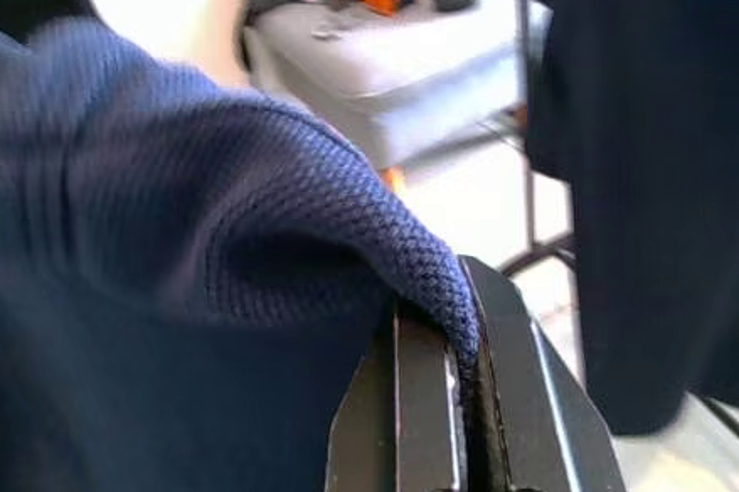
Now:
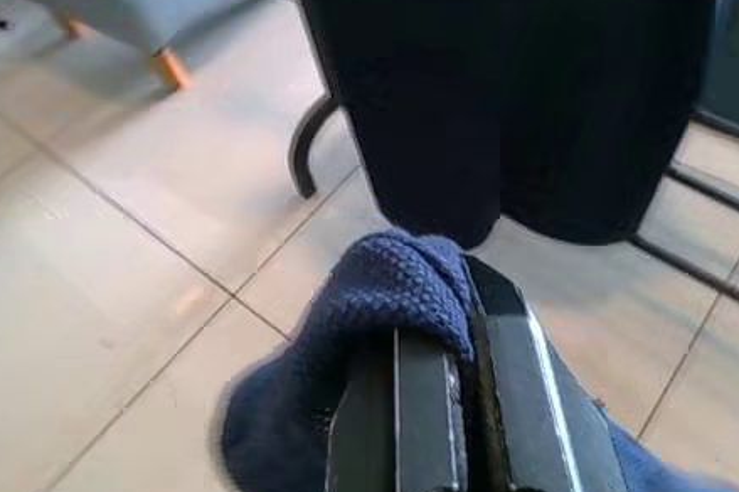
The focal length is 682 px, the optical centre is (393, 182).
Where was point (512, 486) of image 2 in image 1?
on the gripper
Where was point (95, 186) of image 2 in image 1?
hidden
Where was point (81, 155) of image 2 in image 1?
hidden
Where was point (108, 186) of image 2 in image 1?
hidden
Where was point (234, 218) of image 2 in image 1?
hidden
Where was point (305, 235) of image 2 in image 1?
hidden
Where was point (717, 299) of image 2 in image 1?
out of view
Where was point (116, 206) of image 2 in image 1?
hidden
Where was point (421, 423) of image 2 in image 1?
on the gripper
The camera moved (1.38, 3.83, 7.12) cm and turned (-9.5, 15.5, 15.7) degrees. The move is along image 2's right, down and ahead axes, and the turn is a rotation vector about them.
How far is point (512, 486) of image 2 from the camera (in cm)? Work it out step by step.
Same point in image 1: it moves with the camera, so can't triangulate
Depth ≈ 6.4 cm
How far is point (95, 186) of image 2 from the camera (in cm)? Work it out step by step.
Same point in image 1: hidden, so can't triangulate
Depth ≈ 115.2 cm
